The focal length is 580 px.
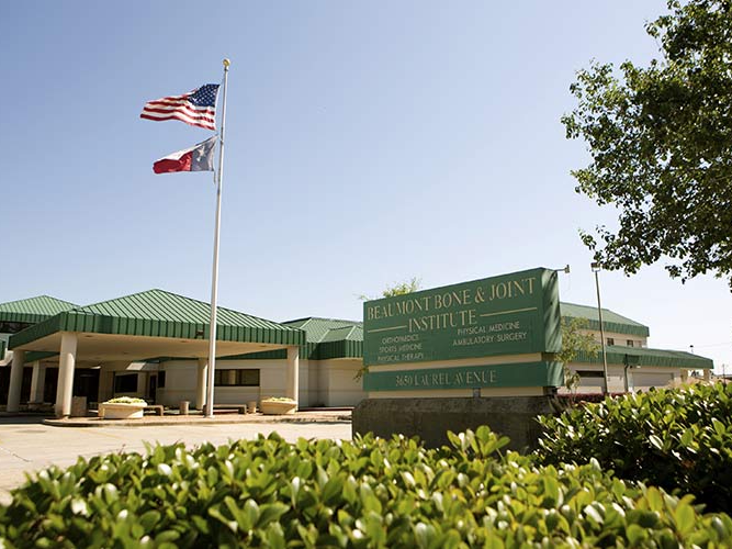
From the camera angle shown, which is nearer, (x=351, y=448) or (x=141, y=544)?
(x=141, y=544)

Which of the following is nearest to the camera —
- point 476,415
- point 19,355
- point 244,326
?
point 476,415

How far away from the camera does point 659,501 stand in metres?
2.41

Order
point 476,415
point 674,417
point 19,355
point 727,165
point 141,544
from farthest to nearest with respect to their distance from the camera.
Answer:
point 19,355, point 727,165, point 476,415, point 674,417, point 141,544

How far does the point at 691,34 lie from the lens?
13.1m

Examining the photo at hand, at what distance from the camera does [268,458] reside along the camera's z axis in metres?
3.10

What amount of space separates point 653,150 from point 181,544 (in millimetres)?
14460

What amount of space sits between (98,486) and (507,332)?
757 cm

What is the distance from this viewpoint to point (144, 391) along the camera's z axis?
1900 inches

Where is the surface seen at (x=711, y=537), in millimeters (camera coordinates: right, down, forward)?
(1295, 985, 2150)

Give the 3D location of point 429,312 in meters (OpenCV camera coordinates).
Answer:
(1.17, 0.69, 10.62)

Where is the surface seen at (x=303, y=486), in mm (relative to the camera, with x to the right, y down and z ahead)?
(-261, 888, 2436)

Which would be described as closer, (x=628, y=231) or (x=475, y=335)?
(x=475, y=335)

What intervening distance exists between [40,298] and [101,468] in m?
53.0

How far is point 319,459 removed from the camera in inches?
115

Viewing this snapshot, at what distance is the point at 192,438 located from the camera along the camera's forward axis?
16831 mm

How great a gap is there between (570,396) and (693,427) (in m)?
4.71

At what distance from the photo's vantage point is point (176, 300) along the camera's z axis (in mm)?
27750

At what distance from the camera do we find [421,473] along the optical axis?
2.70 metres

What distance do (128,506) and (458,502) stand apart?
1.29m

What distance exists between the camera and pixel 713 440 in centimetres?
414

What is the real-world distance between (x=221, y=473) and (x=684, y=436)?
3.34 m

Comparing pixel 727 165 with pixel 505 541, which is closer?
pixel 505 541
